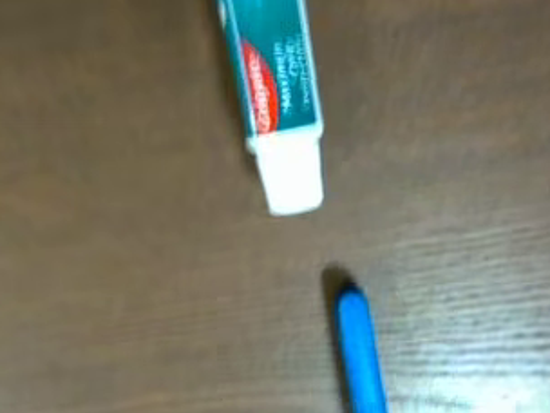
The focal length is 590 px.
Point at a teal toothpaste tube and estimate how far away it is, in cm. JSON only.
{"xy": [277, 124], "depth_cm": 16.0}
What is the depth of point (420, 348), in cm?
20.3
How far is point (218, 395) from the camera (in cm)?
21.1
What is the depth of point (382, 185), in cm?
18.6
